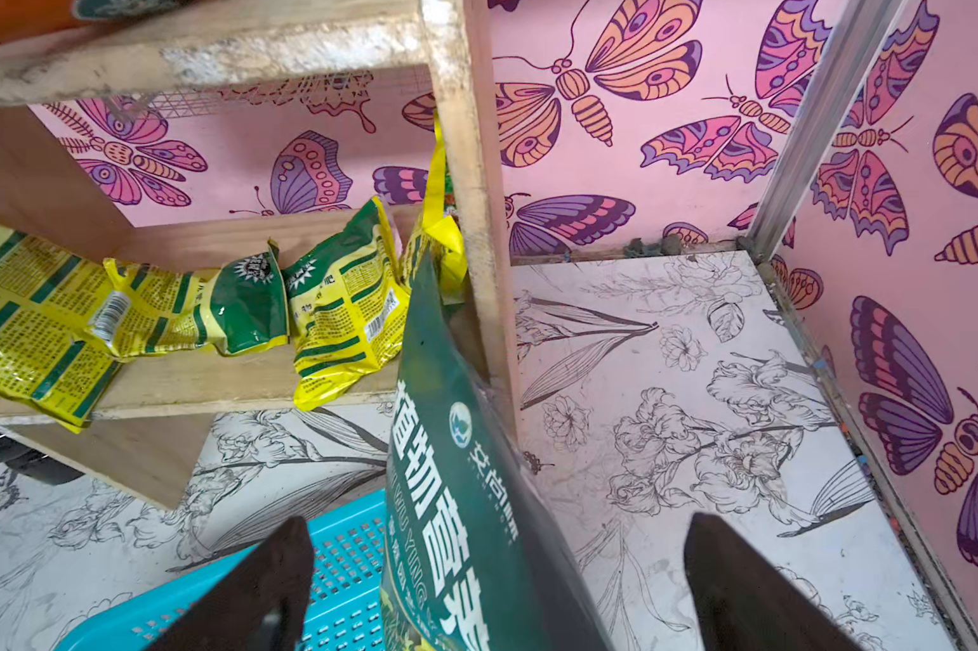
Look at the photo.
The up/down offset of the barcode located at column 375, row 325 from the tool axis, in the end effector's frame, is 0.06 meters down.
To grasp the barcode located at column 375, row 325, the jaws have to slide left.
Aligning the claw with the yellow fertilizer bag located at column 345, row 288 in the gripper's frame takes 0.12 meters to the left and 0.05 meters down.
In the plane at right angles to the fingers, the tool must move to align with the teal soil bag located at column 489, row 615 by 0.01 meters to the left and 0.08 meters down.
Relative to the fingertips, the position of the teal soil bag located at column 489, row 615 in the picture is lower.
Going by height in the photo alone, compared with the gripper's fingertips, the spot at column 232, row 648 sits lower.
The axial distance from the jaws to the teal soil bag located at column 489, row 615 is 0.03 meters.
